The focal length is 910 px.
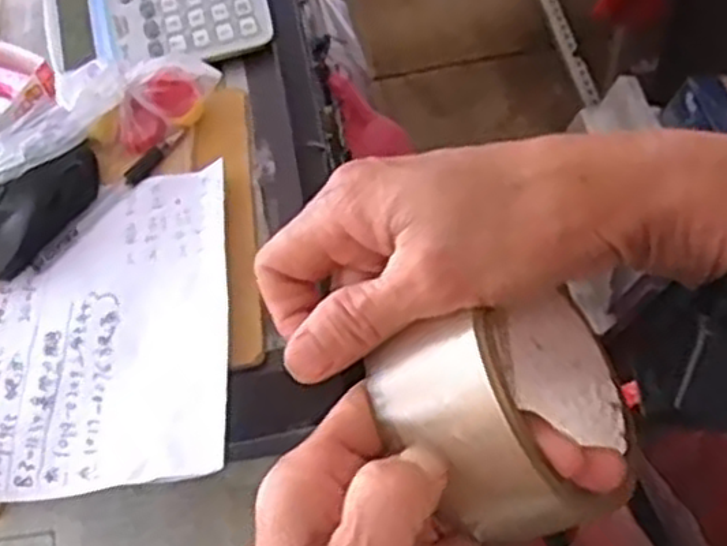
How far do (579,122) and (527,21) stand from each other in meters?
0.580

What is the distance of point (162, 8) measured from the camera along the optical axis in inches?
25.63

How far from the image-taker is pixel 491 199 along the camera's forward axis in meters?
0.265

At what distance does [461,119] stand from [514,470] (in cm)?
150.4

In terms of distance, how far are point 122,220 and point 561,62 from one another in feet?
4.456

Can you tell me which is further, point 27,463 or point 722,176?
point 27,463

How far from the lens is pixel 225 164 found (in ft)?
1.932

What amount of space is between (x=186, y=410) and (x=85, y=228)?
0.151 meters

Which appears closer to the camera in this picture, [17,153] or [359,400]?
[359,400]

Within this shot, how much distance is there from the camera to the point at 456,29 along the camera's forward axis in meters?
1.879

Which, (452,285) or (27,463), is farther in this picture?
(27,463)

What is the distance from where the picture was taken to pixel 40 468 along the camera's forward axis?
473 mm

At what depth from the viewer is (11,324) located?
52.5 cm

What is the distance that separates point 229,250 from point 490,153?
0.965 ft

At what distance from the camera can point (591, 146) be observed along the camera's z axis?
27.3 cm

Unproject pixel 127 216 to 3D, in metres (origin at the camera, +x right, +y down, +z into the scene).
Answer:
(-0.149, -0.036, 0.562)

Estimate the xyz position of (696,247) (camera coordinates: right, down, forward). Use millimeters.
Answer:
(98, -7, 280)

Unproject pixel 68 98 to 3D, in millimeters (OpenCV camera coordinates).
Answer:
(-154, -91, 464)

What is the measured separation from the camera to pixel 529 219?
0.265 m

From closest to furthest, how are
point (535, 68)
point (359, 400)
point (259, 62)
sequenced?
point (359, 400), point (259, 62), point (535, 68)

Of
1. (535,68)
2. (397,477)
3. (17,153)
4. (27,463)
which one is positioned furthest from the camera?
(535,68)

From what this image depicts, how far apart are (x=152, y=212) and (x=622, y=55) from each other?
1.147 m

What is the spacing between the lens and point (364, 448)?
10.87 inches
